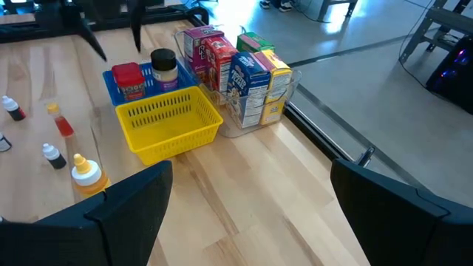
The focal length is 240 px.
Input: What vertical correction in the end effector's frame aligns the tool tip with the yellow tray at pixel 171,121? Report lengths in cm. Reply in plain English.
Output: It's 8.8 cm down.
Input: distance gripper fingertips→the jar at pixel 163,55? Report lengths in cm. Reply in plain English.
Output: It measures 37.6 cm.
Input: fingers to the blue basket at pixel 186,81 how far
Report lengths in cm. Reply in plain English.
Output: That's about 41.4 cm.
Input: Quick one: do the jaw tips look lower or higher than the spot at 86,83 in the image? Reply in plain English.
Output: The jaw tips are lower in the image.
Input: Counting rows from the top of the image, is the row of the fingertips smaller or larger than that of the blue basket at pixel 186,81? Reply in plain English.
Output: The row number is larger for the fingertips.
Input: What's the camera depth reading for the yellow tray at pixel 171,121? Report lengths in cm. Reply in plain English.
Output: 46.8 cm.
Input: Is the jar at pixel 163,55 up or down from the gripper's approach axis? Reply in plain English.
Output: Shift up.
